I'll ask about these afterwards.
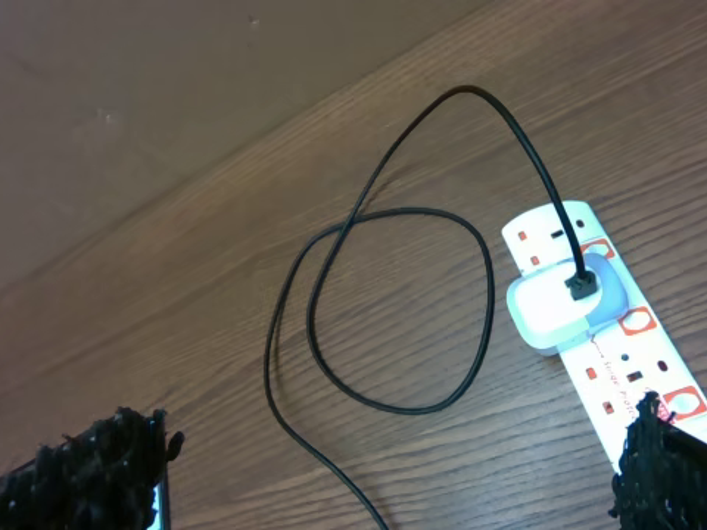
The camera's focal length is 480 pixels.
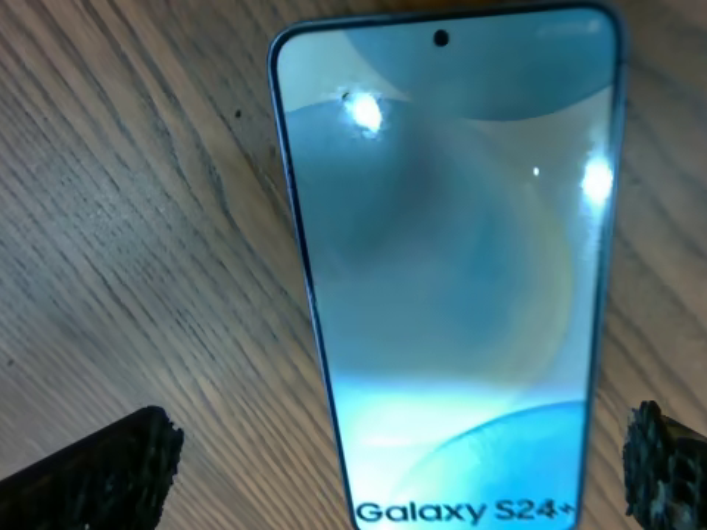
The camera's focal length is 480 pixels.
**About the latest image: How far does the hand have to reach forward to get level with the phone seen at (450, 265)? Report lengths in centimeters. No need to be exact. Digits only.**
4

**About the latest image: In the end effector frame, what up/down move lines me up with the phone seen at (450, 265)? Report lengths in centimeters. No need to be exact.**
2 up

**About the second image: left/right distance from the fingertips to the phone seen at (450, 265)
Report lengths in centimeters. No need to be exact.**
1 to the right

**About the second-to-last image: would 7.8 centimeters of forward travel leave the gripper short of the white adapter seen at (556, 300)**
Yes

